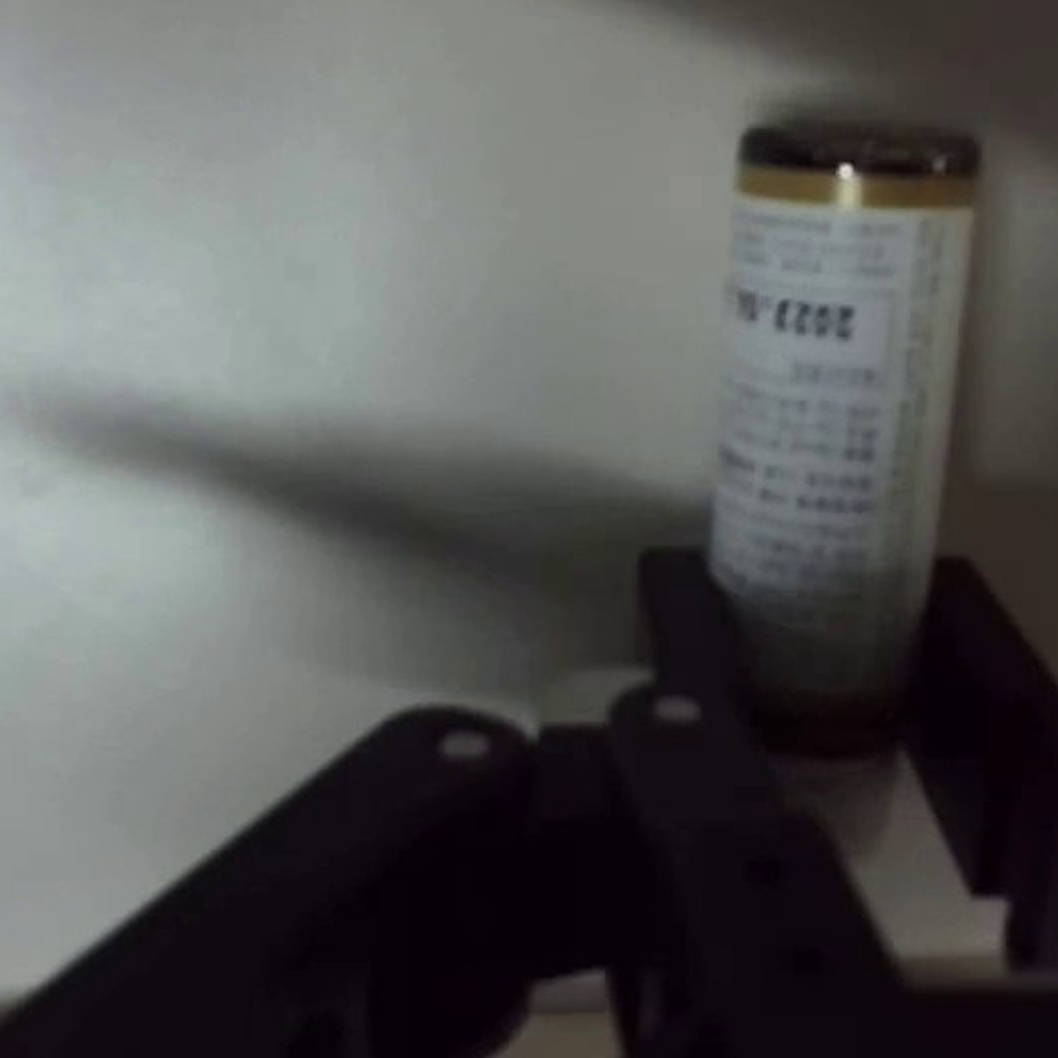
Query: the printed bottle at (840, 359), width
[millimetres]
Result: 23 mm
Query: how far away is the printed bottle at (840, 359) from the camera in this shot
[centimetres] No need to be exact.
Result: 14 cm
